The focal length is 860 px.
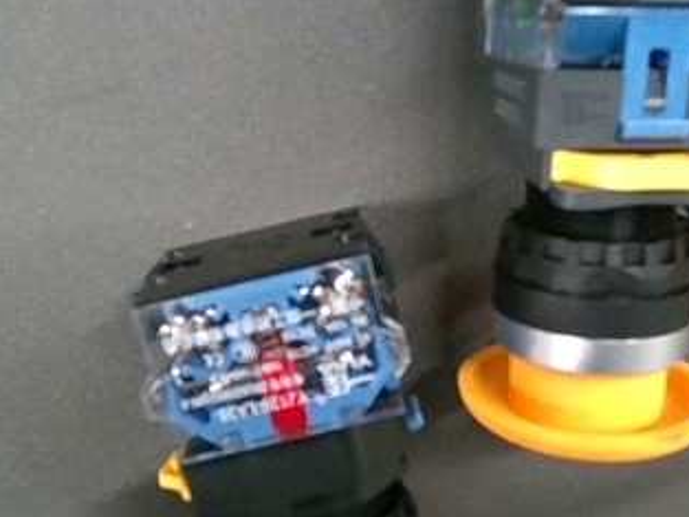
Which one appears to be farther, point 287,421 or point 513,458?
point 513,458

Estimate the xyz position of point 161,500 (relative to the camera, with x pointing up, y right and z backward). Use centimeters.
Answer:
(-4.4, -3.3, -15.4)

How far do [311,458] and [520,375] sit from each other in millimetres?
33

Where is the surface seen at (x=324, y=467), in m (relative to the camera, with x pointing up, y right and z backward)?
(-0.030, -0.003, -0.120)

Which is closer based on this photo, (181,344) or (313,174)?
(181,344)

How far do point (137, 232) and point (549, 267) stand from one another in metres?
0.07

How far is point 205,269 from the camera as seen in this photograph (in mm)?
126

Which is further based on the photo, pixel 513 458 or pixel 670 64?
pixel 513 458

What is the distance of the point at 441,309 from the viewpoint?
14.7 cm

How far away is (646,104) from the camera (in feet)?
0.34

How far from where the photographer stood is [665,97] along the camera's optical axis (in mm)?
104

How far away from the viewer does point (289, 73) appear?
0.13 meters

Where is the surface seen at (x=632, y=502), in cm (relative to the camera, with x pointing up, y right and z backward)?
(-4.8, 5.6, -16.1)

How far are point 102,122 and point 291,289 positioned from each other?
43 millimetres

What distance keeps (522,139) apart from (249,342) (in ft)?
0.15

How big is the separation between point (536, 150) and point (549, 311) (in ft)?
0.08

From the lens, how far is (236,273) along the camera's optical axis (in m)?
0.12

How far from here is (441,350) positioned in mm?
149

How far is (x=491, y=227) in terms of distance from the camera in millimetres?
143

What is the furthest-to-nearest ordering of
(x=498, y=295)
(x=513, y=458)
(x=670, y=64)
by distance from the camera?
(x=513, y=458) → (x=498, y=295) → (x=670, y=64)

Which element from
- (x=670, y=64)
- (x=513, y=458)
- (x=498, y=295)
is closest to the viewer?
(x=670, y=64)

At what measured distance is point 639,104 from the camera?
10.4 cm

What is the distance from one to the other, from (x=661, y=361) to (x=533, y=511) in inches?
2.17
